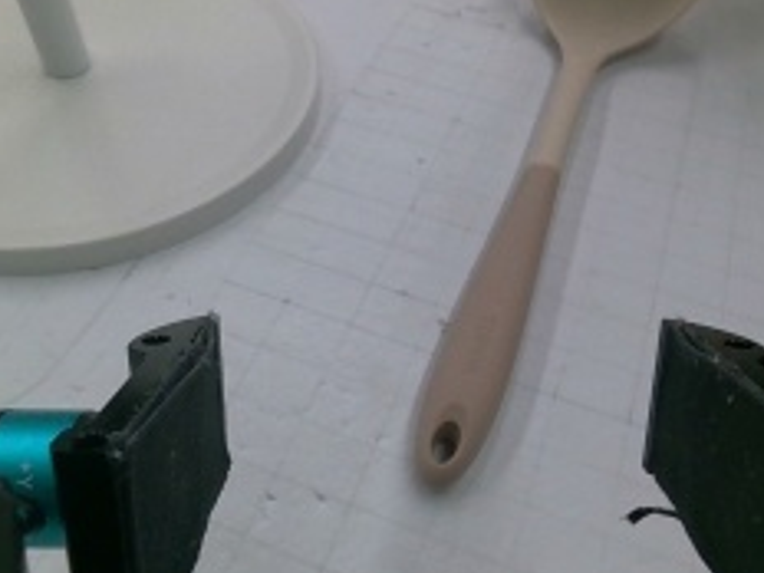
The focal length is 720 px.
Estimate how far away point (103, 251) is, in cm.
24.9
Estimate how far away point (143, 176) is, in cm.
26.4
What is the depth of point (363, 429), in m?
0.220
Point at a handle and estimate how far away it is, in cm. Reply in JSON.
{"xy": [472, 363], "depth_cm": 21.7}
